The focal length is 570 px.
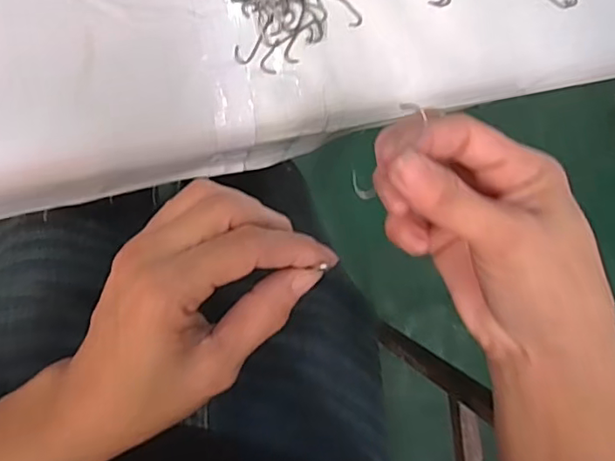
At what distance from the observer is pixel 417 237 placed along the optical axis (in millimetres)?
259

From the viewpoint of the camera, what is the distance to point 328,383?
429mm

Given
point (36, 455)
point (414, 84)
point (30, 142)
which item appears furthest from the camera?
point (414, 84)

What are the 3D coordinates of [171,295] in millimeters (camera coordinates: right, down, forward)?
(-53, 24, 217)

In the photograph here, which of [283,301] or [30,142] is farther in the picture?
[30,142]

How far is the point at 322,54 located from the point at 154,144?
4.69 inches

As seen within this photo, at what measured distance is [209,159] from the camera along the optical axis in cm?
37.5

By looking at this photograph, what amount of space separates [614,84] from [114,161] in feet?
4.35

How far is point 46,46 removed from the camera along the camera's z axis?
0.30 m

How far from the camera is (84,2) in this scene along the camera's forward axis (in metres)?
0.30

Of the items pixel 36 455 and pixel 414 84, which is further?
pixel 414 84

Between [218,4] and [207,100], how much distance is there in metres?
0.06

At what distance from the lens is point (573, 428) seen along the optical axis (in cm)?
26.6

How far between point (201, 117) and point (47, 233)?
0.517 ft

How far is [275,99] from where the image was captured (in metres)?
0.34

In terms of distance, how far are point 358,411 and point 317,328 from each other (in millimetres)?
62

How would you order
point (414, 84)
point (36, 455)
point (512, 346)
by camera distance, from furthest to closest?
point (414, 84) > point (512, 346) > point (36, 455)

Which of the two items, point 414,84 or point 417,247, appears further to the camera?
point 414,84

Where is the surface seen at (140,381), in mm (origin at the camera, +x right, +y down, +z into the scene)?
(-67, 58, 225)

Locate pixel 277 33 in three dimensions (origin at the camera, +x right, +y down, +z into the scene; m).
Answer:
(-0.020, -0.123, 0.338)

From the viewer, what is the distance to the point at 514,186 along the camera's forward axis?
24.8 cm

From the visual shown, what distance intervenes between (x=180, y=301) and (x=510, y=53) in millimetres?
291

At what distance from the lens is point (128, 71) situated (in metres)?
0.32
